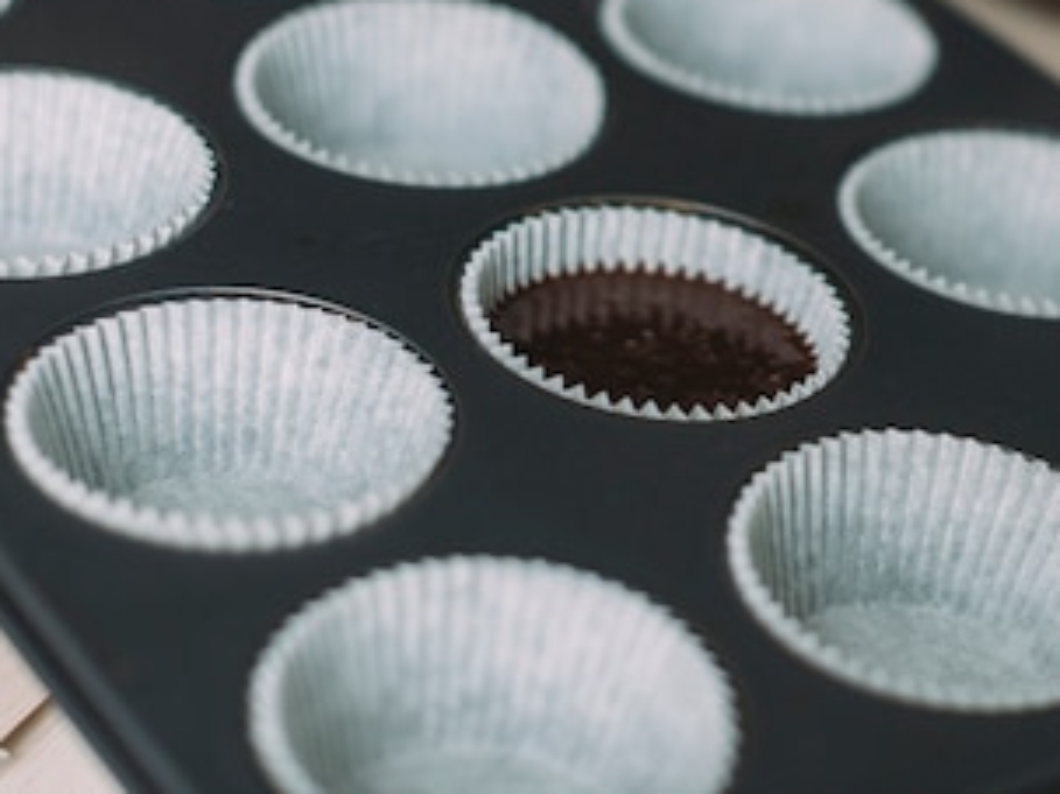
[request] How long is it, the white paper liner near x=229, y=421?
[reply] around 8.3 centimeters
